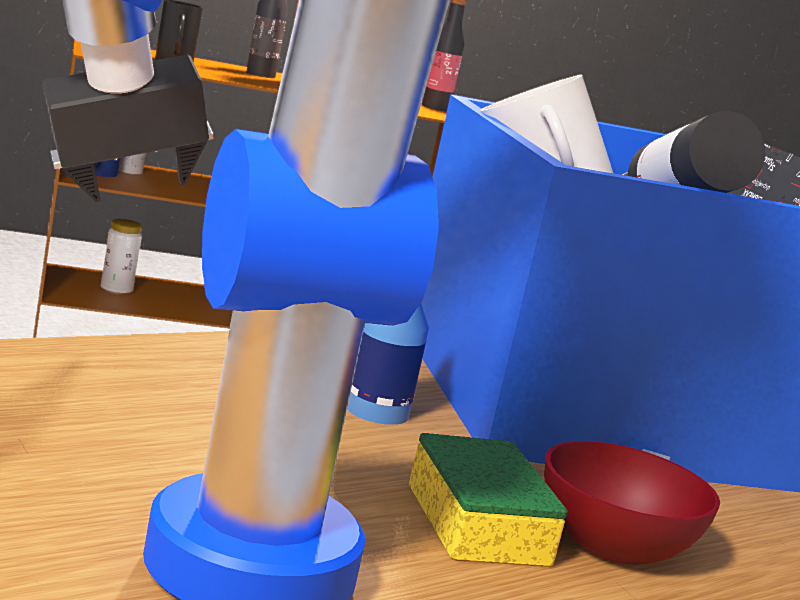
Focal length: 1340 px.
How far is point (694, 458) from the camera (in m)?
1.018
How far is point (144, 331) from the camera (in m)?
3.237
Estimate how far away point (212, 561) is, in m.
0.679
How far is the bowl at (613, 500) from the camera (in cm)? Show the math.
Actual span ≈ 10.4 cm
Edge pixels: (544, 478), (704, 531)
Apparent span = √((704 − 544)² + (531 − 478)²) = 169 px
Distance from the camera = focal length × actual span ÷ apparent span = 1340 × 10.4 ÷ 169 = 82.5 cm
